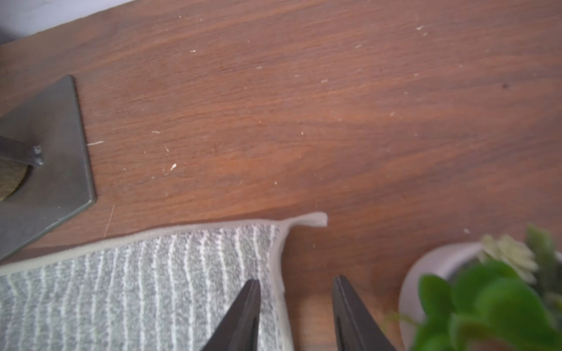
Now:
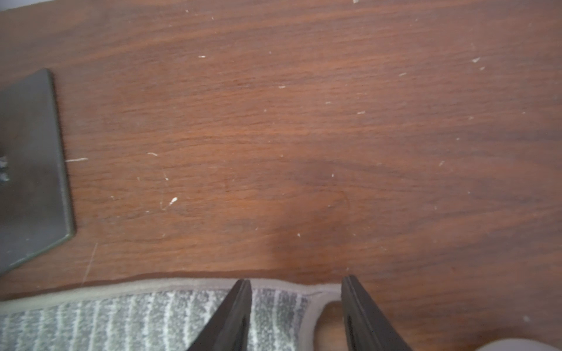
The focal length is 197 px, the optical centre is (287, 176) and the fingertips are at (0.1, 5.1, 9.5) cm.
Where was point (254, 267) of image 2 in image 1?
[240, 212]
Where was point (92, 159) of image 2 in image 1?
[107, 141]
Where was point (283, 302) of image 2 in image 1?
[260, 232]
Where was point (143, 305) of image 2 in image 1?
[152, 246]
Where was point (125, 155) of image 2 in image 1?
[134, 135]
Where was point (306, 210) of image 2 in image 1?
[281, 163]
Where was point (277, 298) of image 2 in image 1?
[255, 229]
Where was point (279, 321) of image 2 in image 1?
[260, 249]
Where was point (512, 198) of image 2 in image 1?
[453, 136]
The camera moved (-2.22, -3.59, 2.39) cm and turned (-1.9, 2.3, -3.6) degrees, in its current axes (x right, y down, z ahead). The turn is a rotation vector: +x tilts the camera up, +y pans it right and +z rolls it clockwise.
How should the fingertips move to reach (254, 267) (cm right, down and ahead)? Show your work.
Match in image 1: (240, 212)
Lens distortion: small
With the camera's turn undone = (240, 212) rotated by (1.9, -2.3, 3.6) degrees = (230, 202)
Shift in y = 202 − 267 = -65 px
Pixels from centre = 202 − 176 = 26 px
Depth = (focal length × move down − pixels from centre × move ahead) / shift = (197 × (-3.59) − 26 × 2.39) / (-65) = (-707.23 − 62.14) / (-65) = -769.37 / (-65) = 11.8 cm
Right of the camera ≈ -1.9 cm
Down from the camera ≈ 5.1 cm
Offset = (right, down, depth) − fingertips = (-1.9, 5.1, 11.8) − (0.1, 5.1, 9.5) = (-2.0, 0.0, 2.3) cm
Between the fingers? no
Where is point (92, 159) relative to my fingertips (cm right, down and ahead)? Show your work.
Match in image 1: (107, 141)
Lens distortion: small
With the camera's turn undone = (107, 141) rotated by (1.9, -2.3, 3.6) degrees = (93, 121)
Shift in y = 121 − 159 = -38 px
Pixels from centre = 121 − 176 = -55 px
Depth = (focal length × move down − pixels from centre × move ahead) / shift = (197 × (-3.59) − (-55) × 2.39) / (-38) = (-707.23 − (-131.45)) / (-38) = -575.78 / (-38) = 15.2 cm
Right of the camera = (x − centre x) × depth / focal length = (92 − 287) × 15.2 / 197 = -15.0 cm
Down from the camera = (y − centre y) × depth / focal length = (159 − 176) × 15.2 / 197 = -1.3 cm
Offset = (right, down, depth) − fingertips = (-15.0, -1.3, 15.2) − (0.1, 5.1, 9.5) = (-15.1, -6.4, 5.7) cm
Between the fingers? no
